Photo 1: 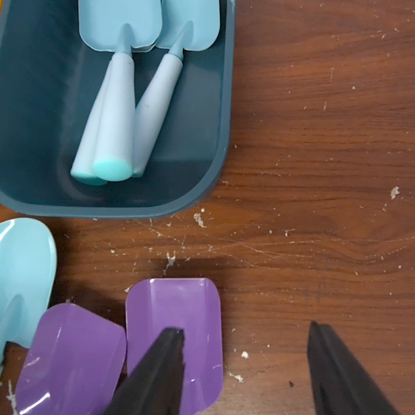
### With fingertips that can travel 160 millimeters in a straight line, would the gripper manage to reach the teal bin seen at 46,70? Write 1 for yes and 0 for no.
0

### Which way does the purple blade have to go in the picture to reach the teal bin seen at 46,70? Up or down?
Up.

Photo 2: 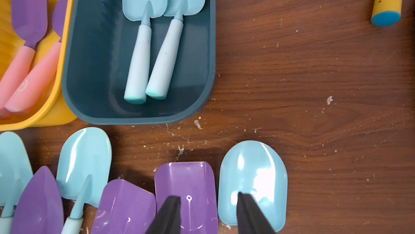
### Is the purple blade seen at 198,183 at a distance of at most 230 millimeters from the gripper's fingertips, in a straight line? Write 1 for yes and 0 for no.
1

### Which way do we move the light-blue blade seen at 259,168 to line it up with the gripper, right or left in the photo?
Left.

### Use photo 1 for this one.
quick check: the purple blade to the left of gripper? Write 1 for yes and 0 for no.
1

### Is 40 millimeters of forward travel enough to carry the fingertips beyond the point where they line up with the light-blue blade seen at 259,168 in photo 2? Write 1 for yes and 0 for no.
0

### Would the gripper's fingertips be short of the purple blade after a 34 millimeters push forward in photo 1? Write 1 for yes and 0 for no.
1

